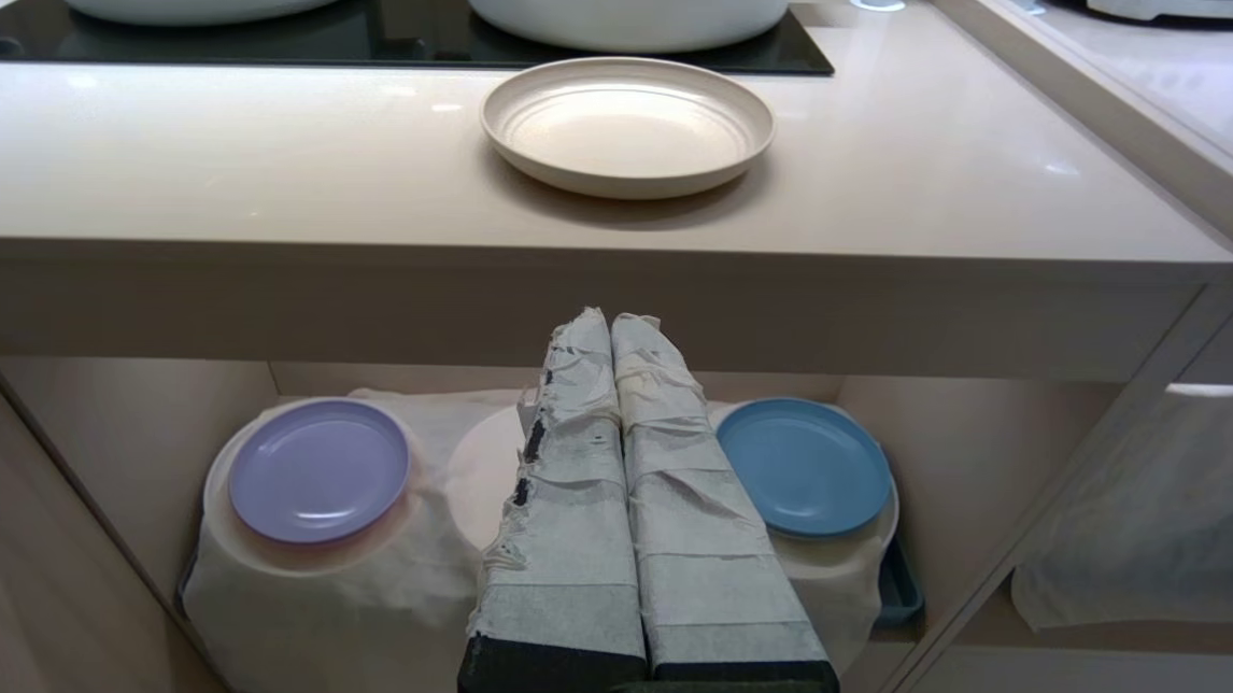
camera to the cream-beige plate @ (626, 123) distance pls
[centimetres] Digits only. 52.7
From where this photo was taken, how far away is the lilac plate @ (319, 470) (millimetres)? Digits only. 813
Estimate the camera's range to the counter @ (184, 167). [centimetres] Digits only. 47.2
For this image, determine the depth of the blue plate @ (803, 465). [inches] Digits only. 32.4
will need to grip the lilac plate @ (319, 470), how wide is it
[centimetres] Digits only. 20.3
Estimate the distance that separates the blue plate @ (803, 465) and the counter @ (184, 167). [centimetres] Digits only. 69.4
